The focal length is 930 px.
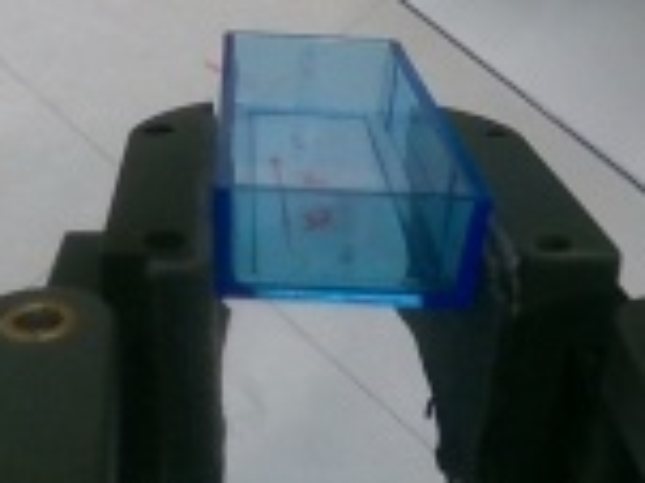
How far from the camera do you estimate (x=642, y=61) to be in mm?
274

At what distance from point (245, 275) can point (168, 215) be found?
0.010 m

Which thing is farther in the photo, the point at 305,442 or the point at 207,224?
the point at 305,442

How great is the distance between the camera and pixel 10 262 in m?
0.183

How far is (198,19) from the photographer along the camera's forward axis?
232 mm

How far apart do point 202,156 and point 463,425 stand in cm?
4.0

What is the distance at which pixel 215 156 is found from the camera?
0.329 feet

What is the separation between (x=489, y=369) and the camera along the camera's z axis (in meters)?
0.090

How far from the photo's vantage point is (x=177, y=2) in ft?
0.761

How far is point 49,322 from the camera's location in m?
0.078

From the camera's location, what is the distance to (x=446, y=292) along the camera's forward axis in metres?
0.094

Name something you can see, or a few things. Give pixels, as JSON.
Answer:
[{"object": "clear blue cap", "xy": [339, 173]}]

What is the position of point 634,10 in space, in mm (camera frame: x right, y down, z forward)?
(92, -68, 285)

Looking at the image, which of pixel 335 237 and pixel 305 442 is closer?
pixel 335 237

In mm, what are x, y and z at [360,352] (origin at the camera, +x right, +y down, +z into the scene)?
(8, 24, 198)

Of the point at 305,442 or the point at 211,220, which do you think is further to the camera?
the point at 305,442

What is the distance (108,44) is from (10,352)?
0.525 ft
